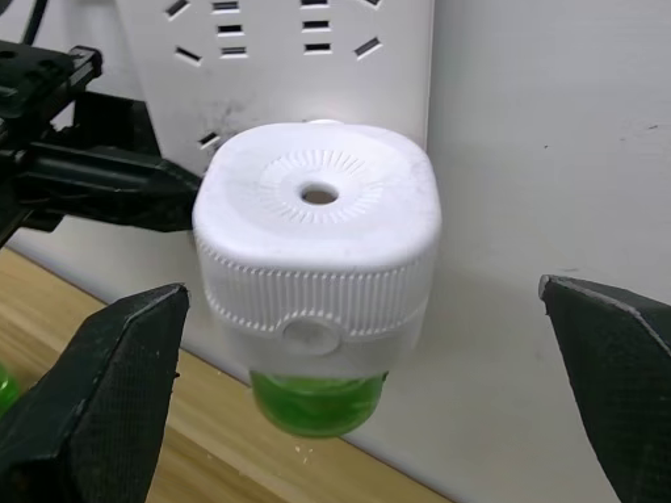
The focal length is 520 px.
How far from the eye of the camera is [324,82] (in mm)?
144

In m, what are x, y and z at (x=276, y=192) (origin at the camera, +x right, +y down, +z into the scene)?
(-0.013, -0.013, 0.117)

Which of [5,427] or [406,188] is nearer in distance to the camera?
[5,427]

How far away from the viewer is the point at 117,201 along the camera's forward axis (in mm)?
160

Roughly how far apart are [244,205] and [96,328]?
4.5 cm

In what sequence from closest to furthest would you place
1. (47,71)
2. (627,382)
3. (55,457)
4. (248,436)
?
1. (55,457)
2. (627,382)
3. (47,71)
4. (248,436)

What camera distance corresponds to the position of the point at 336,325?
4.17 inches

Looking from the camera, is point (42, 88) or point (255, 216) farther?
point (42, 88)

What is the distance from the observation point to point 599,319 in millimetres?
84

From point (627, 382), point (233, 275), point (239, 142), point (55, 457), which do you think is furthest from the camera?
point (239, 142)

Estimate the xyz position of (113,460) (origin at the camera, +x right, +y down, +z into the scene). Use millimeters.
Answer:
(-29, 28, 67)

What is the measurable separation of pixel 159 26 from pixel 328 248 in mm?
88

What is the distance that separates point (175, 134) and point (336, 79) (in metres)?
0.056

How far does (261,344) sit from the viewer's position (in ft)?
0.371

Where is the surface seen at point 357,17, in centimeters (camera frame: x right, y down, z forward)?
(0.6, -6.1, 13.4)

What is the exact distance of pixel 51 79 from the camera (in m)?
0.169

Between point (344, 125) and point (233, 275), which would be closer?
point (233, 275)

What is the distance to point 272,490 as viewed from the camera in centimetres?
34.5

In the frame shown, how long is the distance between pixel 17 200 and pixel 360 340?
0.414 ft

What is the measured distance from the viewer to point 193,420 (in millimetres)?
381

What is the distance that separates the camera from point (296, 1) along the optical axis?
0.132 metres

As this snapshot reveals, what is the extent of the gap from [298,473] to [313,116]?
0.281 metres

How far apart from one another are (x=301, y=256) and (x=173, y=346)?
29mm
